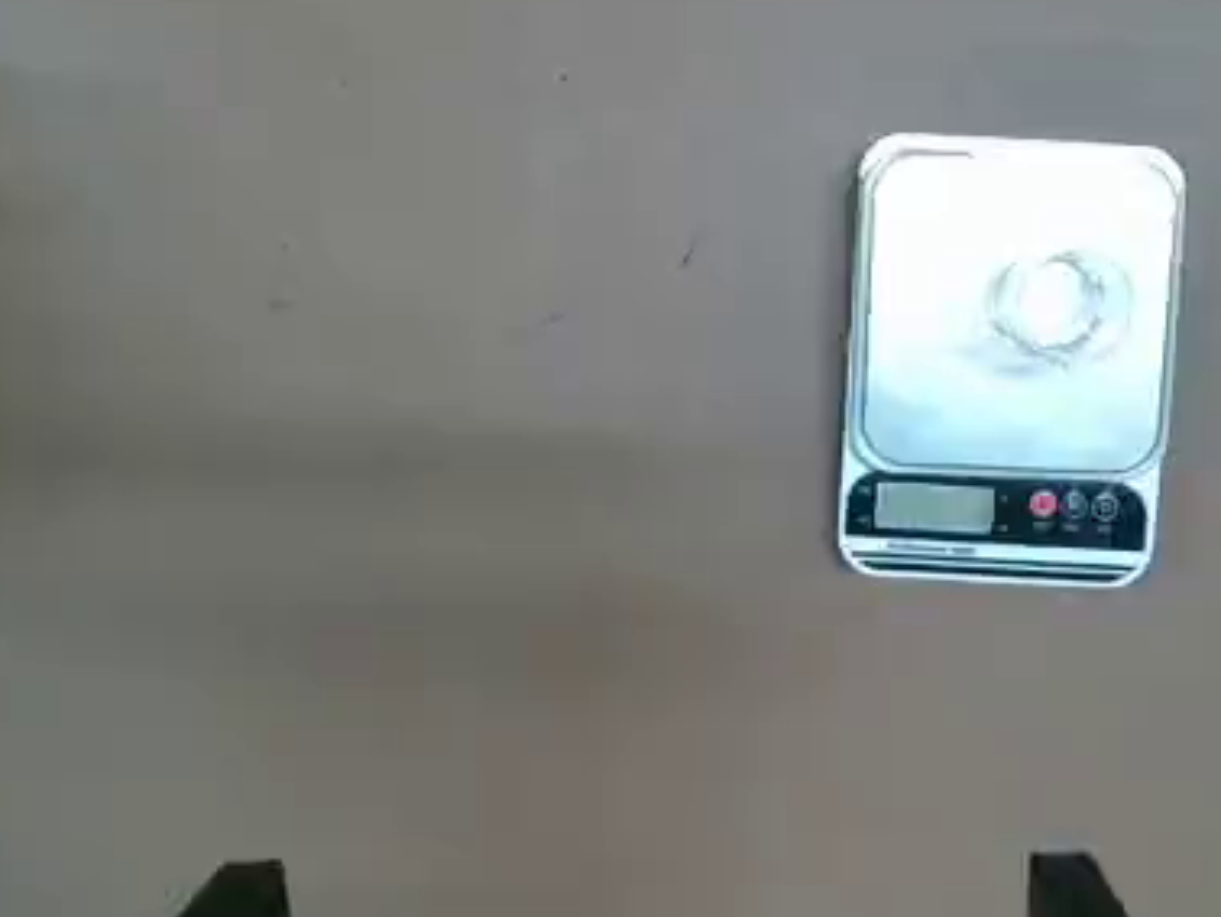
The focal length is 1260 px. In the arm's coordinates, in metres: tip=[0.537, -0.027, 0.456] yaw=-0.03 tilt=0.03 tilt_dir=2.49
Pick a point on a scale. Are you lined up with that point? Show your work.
Scale: at (995, 507)
Going straight down, the gripper lands at: (745, 443)
Gap right in the picture ~ 0.116 m
Gap up in the picture ~ -0.029 m
Picture right, in the arm's axes = (cos(yaw), sin(yaw)) = (cos(-0.03), sin(-0.03)) = (1.000, -0.030)
Picture up, in the arm's axes = (-sin(yaw), cos(yaw)) = (0.030, 1.000)
Move = gap right * picture right + gap up * picture up = 0.116 * (1.000, -0.030) + (-0.029) * (0.030, 1.000) = (0.115, -0.032) m
Target = tip + move = (0.537, -0.027) + (0.115, -0.032) = (0.652, -0.059) m
Distance to move = sqrt(0.115**2 + (-0.032)**2) = 0.119 m
Lined up (within 0.02 m)? 0.119 >= 0.02, so no
